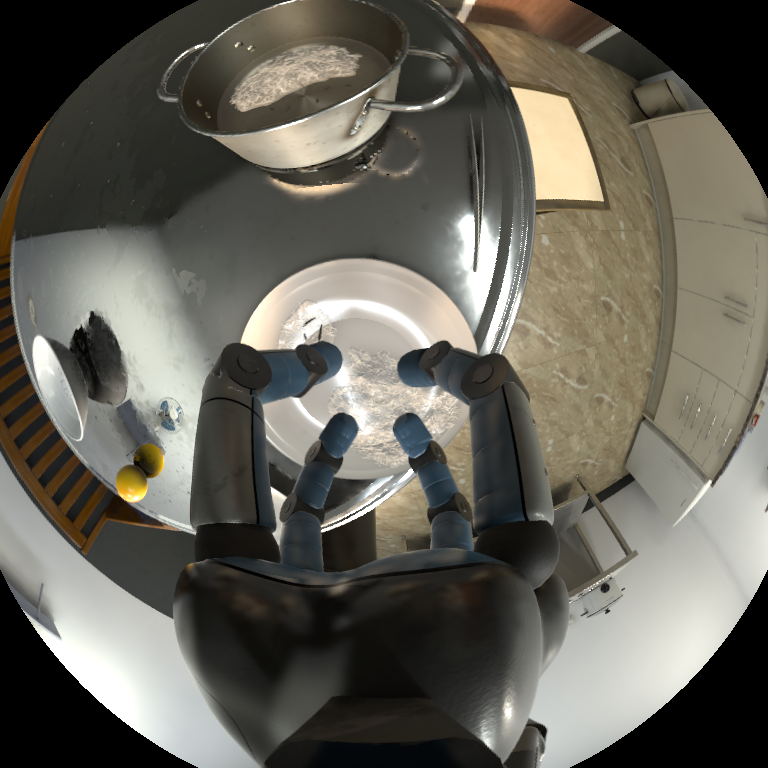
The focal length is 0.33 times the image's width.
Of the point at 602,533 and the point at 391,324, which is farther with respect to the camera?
the point at 602,533

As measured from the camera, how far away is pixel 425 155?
0.522 ft

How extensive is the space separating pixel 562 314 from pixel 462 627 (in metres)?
1.316

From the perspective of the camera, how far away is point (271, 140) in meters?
0.101

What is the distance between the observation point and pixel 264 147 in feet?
0.357

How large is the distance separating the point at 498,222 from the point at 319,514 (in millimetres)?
265

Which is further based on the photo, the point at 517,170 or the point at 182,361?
the point at 182,361

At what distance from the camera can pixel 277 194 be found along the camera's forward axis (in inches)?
6.65

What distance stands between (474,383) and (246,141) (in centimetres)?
19.7

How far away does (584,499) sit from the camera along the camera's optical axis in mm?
1389

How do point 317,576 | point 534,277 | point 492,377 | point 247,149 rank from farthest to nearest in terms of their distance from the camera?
point 534,277 > point 247,149 > point 492,377 > point 317,576

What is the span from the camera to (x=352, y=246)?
7.75 inches

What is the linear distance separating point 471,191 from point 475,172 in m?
0.019

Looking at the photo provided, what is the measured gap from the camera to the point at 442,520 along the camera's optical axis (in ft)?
0.350

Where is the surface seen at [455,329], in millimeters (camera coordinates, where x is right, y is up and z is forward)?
(62, 47, 214)

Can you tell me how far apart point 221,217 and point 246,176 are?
4.5 centimetres

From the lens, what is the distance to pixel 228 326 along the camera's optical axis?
0.723 feet

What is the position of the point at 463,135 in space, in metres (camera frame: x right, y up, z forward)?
(0.072, 0.226, 0.147)

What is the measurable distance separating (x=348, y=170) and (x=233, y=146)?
99mm

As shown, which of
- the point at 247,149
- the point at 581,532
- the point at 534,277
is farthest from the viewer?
the point at 581,532

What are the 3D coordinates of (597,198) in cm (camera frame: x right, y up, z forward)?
(56.0, 48.7, 37.8)

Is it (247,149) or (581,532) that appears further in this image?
(581,532)

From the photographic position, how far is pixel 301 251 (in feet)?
0.641
